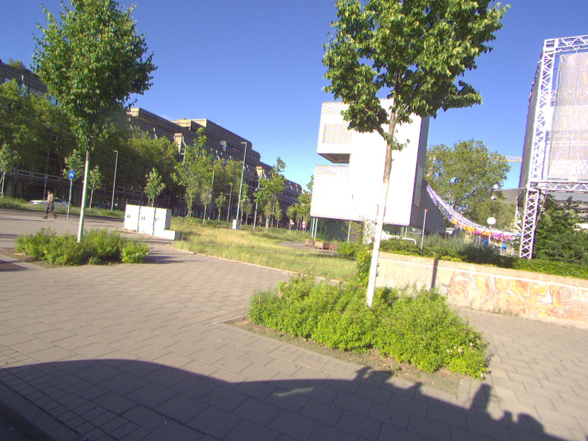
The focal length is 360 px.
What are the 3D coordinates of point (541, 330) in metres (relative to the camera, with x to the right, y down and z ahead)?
(4.43, 1.91, 6.70)

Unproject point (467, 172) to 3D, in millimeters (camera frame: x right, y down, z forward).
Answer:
(33718, -8891, 72752)

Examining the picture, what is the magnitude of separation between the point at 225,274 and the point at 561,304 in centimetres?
699

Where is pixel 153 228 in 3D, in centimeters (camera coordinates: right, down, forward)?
(-747, 43, 1881)

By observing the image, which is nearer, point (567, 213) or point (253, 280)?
point (253, 280)

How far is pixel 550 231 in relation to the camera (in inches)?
571

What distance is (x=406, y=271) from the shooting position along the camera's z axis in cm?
873

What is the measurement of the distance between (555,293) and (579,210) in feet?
32.6

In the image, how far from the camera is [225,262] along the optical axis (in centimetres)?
1047

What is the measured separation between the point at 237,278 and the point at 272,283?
80 cm

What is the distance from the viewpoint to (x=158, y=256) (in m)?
10.1

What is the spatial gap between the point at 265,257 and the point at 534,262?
8.83 m

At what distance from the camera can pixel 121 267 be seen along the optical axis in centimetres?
789

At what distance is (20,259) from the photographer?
7.55m

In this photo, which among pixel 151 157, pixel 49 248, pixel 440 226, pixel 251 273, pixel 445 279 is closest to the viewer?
pixel 49 248

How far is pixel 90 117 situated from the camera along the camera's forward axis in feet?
28.5

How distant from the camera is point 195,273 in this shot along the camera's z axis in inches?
317

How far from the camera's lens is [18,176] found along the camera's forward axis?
60053 mm

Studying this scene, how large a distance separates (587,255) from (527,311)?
753 cm

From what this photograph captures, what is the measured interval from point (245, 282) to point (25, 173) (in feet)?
232

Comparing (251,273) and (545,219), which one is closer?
(251,273)

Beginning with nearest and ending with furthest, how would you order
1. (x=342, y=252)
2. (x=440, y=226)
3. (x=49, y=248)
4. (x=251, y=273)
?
1. (x=49, y=248)
2. (x=251, y=273)
3. (x=342, y=252)
4. (x=440, y=226)

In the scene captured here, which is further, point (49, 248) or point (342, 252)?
point (342, 252)
